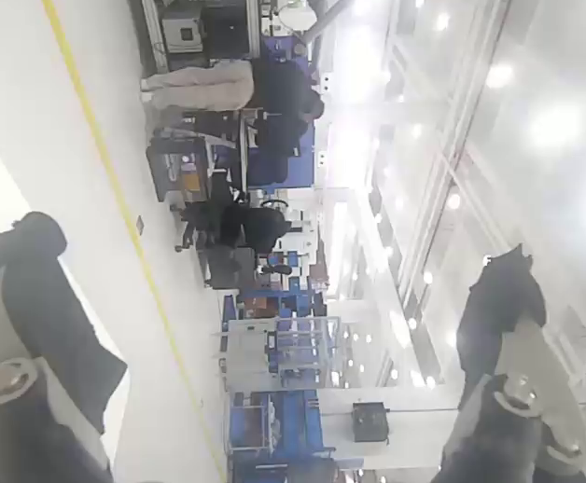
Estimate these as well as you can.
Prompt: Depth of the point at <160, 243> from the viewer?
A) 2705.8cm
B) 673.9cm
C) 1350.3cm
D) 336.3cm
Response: D) 336.3cm

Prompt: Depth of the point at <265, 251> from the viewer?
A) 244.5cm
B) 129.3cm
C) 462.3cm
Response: C) 462.3cm

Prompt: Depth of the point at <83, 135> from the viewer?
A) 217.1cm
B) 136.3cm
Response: A) 217.1cm

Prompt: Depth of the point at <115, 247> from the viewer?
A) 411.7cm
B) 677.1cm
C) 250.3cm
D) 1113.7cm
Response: C) 250.3cm

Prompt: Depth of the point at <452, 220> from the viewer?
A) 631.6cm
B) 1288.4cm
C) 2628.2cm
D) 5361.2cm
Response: A) 631.6cm

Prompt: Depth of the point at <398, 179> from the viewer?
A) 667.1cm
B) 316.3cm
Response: A) 667.1cm

